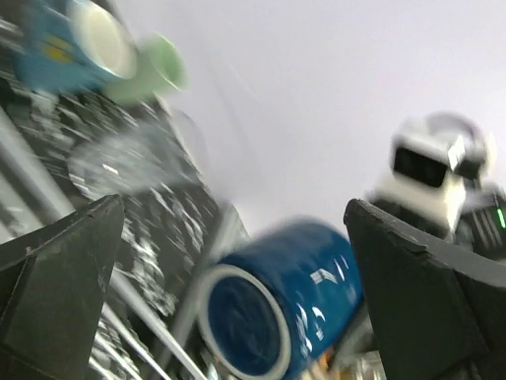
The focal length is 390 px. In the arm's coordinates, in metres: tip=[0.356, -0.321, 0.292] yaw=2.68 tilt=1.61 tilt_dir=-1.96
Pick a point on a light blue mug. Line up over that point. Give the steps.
Light blue mug: pixel (76, 44)
Going straight down, the gripper lands: left of the picture
Offset right in the picture ≈ -0.008 m (measured parallel to the ground, though from here the point appears right of the landing spot)
Offset up in the picture ≈ 0.248 m
Picture right, in the arm's axes = (cos(yaw), sin(yaw)) = (cos(2.68), sin(2.68)) = (-0.895, 0.445)
Picture up, in the arm's axes = (-sin(yaw), cos(yaw)) = (-0.445, -0.895)
Move = offset right × picture right + offset up × picture up = -0.008 × (-0.895, 0.445) + 0.248 × (-0.445, -0.895) = (-0.103, -0.226) m
Goal = tip + move = (0.356, -0.321) + (-0.103, -0.226) = (0.253, -0.547) m
Distance to move = √((-0.103)² + (-0.226)²) = 0.248 m
Lined up to begin with (within 0.02 m)? 0.248 ≥ 0.02, so no
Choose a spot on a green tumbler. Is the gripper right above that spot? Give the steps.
Green tumbler: pixel (161, 74)
Going straight down, the gripper lands: left of the picture
Offset right in the picture ≈ 0.106 m
Offset up in the picture ≈ 0.348 m
Picture right, in the arm's axes = (cos(yaw), sin(yaw)) = (cos(2.68), sin(2.68)) = (-0.895, 0.445)
Picture up, in the arm's axes = (-sin(yaw), cos(yaw)) = (-0.445, -0.895)
Move = offset right × picture right + offset up × picture up = 0.106 × (-0.895, 0.445) + 0.348 × (-0.445, -0.895) = (-0.250, -0.264) m
Goal = tip + move = (0.356, -0.321) + (-0.250, -0.264) = (0.106, -0.585) m
Distance to move = √((-0.250)² + (-0.264)²) = 0.364 m
Lined up (within 0.02 m)? 0.364 ≥ 0.02, so no
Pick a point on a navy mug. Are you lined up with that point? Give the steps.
Navy mug: pixel (280, 298)
Going straight down, the gripper lands: left of the picture
Offset right in the picture ≈ 0.085 m
Offset up in the picture ≈ -0.001 m
Picture right, in the arm's axes = (cos(yaw), sin(yaw)) = (cos(2.68), sin(2.68)) = (-0.895, 0.445)
Picture up, in the arm's axes = (-sin(yaw), cos(yaw)) = (-0.445, -0.895)
Move = offset right × picture right + offset up × picture up = 0.085 × (-0.895, 0.445) + (-0.001) × (-0.445, -0.895) = (-0.076, 0.039) m
Goal = tip + move = (0.356, -0.321) + (-0.076, 0.039) = (0.280, -0.282) m
Distance to move = √((-0.076)² + 0.039²) = 0.085 m
Lined up (within 0.02 m)? 0.085 ≥ 0.02, so no
